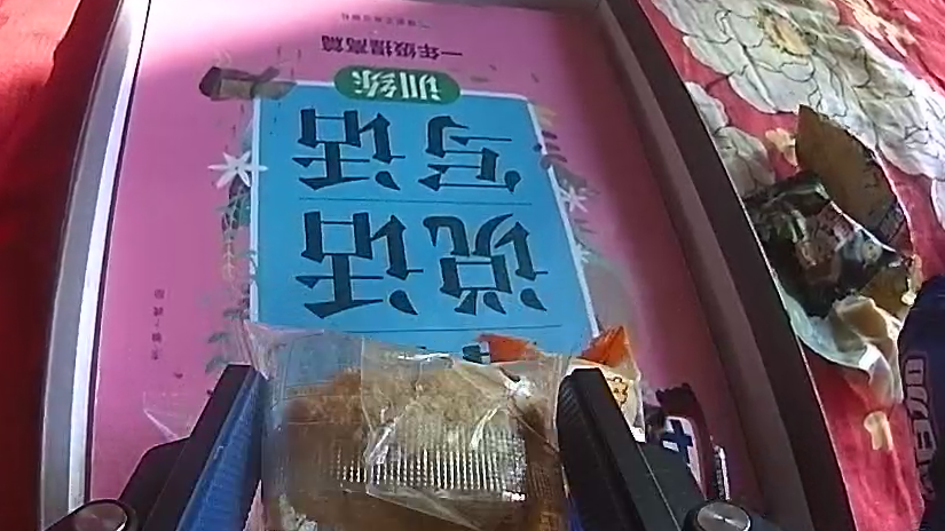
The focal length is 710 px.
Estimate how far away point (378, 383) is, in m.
0.115
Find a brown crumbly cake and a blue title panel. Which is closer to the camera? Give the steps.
Brown crumbly cake: at (424, 472), depth ≈ 10.2 cm
Blue title panel: at (401, 208), depth ≈ 24.9 cm
Comparison: 10.2 < 24.9
Closer: brown crumbly cake
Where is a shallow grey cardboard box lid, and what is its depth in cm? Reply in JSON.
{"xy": [710, 197], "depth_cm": 26.3}
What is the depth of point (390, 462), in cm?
10.2
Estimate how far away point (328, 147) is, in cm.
26.0
